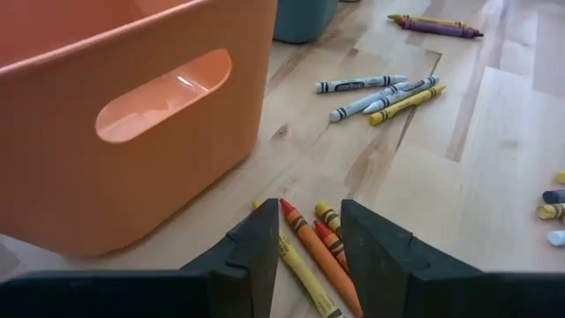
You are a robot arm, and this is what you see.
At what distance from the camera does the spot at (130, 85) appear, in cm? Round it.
9 centimeters.
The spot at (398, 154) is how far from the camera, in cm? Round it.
21 centimeters.
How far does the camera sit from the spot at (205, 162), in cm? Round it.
16 centimeters.
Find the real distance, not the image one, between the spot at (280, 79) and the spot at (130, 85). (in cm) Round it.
19 centimeters.
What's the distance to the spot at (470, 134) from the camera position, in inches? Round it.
9 inches.
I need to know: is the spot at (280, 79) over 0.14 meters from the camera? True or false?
True.
